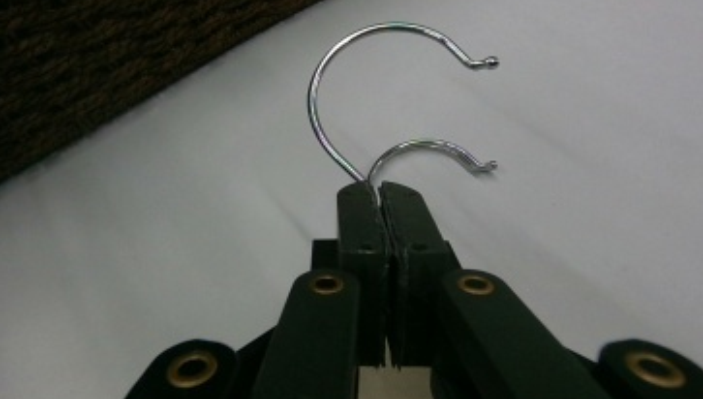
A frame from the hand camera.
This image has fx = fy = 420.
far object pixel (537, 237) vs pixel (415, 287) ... Pixel (537, 237)
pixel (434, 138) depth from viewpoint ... 18.7 cm
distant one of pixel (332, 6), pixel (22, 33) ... Pixel (332, 6)
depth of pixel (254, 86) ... 22.0 cm
